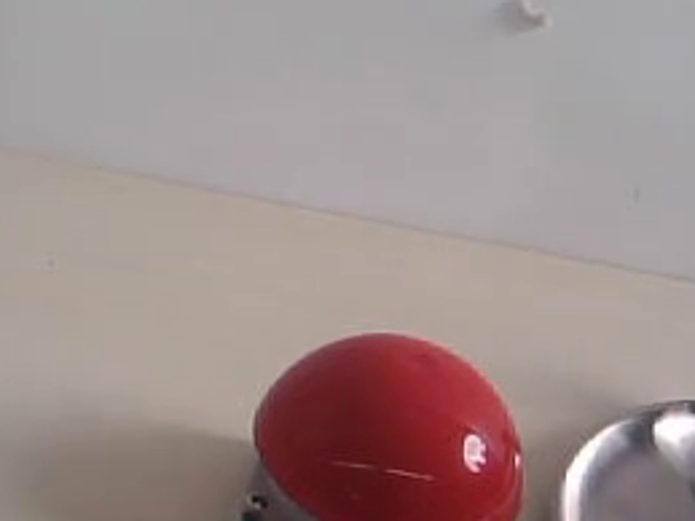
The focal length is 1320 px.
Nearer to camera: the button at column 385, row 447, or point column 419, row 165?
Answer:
button at column 385, row 447
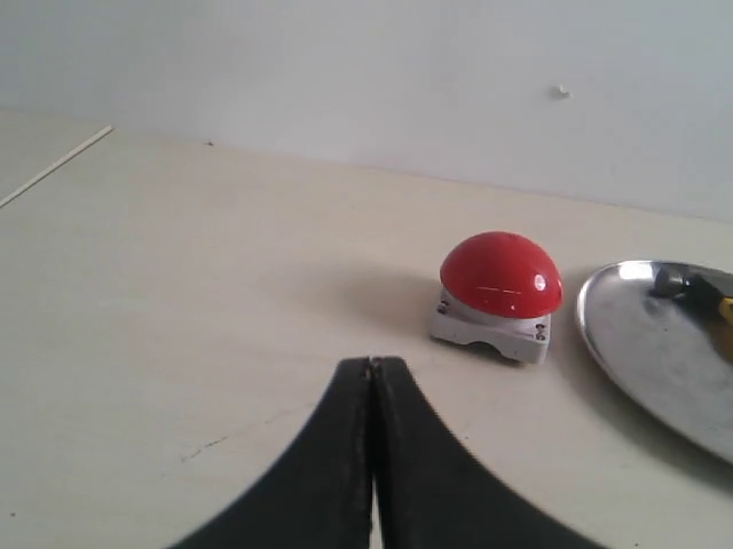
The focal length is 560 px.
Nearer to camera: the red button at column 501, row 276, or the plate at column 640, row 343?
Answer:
red button
